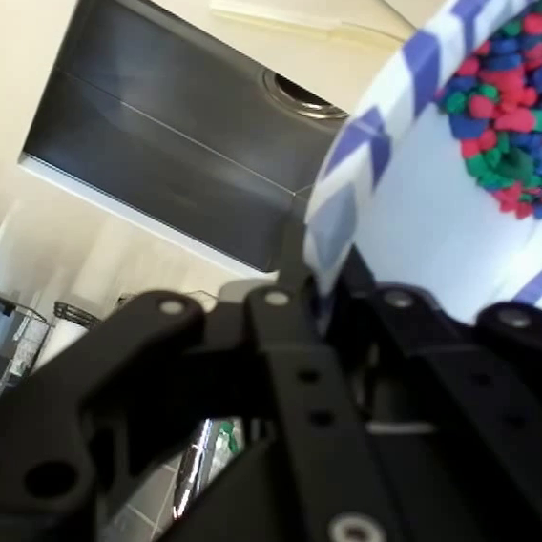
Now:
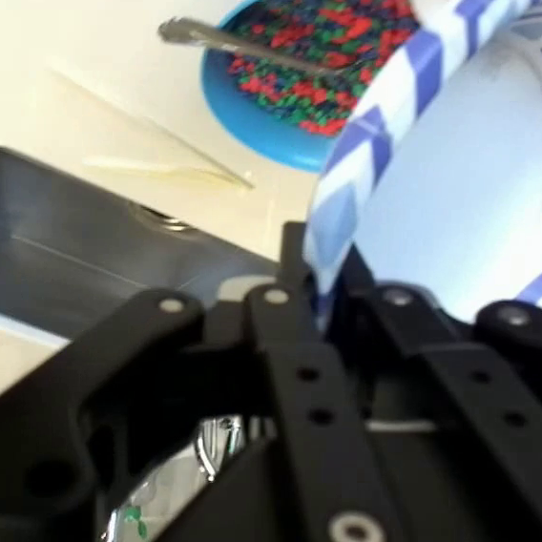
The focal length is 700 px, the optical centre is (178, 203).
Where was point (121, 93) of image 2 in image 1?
out of view
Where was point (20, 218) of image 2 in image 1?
[132, 82]
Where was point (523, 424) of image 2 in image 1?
on the gripper
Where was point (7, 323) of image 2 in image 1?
[108, 200]
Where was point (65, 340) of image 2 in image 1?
[172, 227]
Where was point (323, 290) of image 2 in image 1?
on the gripper
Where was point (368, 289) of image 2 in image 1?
on the gripper
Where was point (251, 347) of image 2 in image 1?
on the gripper
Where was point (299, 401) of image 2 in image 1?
on the gripper
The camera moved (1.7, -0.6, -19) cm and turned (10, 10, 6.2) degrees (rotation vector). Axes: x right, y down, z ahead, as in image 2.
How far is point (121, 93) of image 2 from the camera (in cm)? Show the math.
Match in image 1: out of view, so can't triangulate
Depth by eye ≈ 58.6 cm
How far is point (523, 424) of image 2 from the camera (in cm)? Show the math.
Match in image 1: it moves with the camera, so can't triangulate
Depth by eye ≈ 8.8 cm
